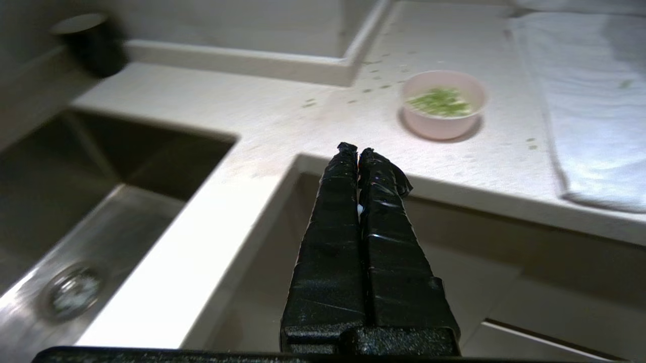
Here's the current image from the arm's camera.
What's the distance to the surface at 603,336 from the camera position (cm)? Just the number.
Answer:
58.4
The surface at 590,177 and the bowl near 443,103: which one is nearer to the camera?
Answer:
surface at 590,177
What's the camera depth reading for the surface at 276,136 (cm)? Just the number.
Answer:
49.7
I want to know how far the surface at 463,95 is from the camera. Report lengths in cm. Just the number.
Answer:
49.1
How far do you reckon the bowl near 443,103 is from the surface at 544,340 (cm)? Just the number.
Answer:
54.5
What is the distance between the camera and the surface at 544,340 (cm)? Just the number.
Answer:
66.9
